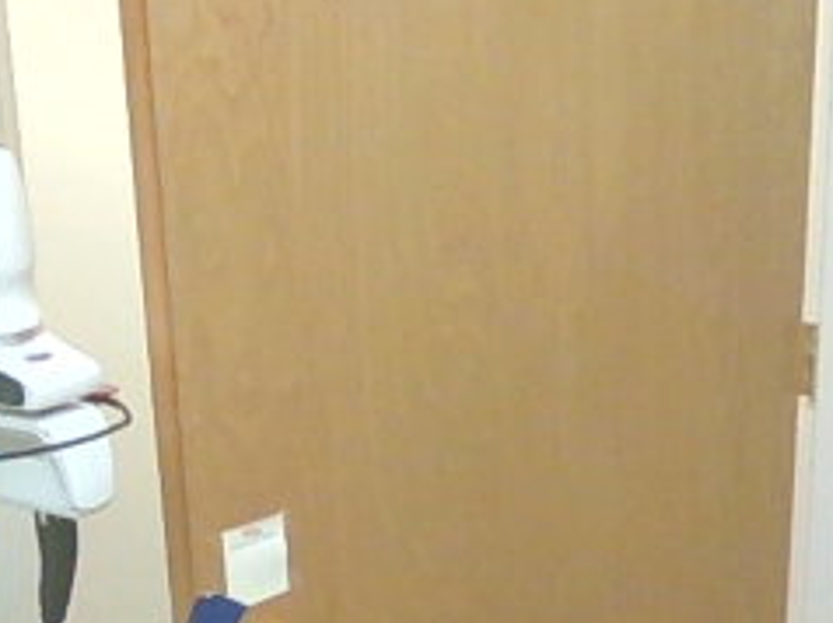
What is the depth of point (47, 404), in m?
0.911
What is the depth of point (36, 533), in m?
0.974
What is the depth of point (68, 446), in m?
0.920
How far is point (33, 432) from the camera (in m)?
0.935
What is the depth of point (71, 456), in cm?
92.3
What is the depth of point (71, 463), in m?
0.923
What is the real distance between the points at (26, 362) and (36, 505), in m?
0.106
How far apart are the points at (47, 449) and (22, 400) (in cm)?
4.1
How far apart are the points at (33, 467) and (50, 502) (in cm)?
2.7
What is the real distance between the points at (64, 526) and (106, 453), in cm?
7.0
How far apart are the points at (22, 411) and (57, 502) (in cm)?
6.7
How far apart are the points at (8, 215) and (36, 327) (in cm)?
8.1
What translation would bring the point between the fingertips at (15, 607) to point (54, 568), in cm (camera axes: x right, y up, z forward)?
4.4, 3.2, -4.6
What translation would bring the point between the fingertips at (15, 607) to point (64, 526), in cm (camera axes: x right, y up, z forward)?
5.3, 6.3, -5.1
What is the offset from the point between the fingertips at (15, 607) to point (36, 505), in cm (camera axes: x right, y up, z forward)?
3.7, 7.8, -6.2
